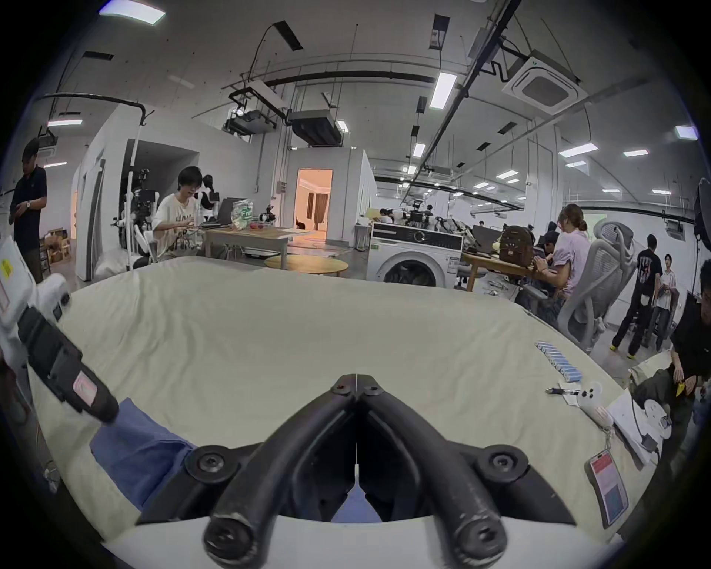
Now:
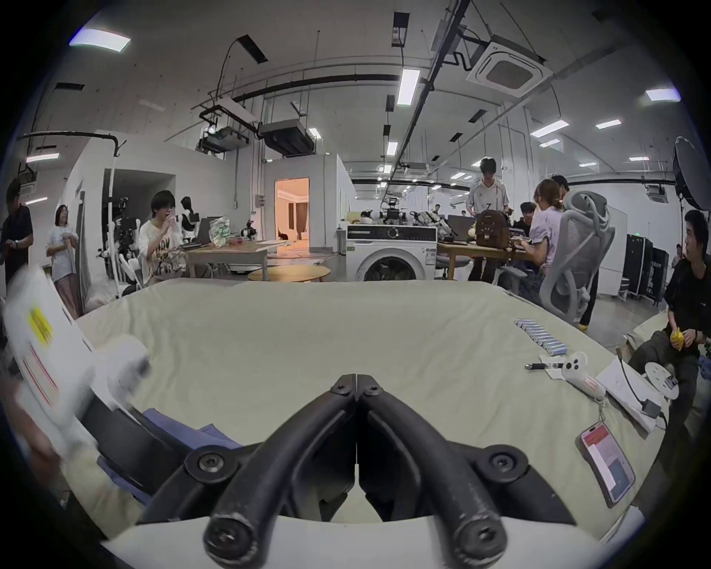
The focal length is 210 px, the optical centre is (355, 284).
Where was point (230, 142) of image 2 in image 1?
[257, 126]
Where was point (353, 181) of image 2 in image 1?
[376, 178]
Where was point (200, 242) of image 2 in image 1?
[219, 222]
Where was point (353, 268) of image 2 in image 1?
[375, 267]
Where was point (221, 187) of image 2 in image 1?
[243, 169]
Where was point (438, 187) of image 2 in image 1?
[460, 194]
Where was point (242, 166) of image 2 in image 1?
[267, 151]
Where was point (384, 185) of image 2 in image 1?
[407, 185]
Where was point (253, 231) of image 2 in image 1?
[272, 217]
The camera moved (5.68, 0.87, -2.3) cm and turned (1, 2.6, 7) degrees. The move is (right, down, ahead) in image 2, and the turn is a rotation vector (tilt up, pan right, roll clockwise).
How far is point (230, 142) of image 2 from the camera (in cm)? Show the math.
Match in image 1: (257, 126)
Lens distortion: too large to triangulate
Depth ≈ 421.6 cm
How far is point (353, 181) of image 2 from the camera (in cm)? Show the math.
Match in image 1: (376, 178)
Lens distortion: too large to triangulate
Depth ≈ 739.1 cm
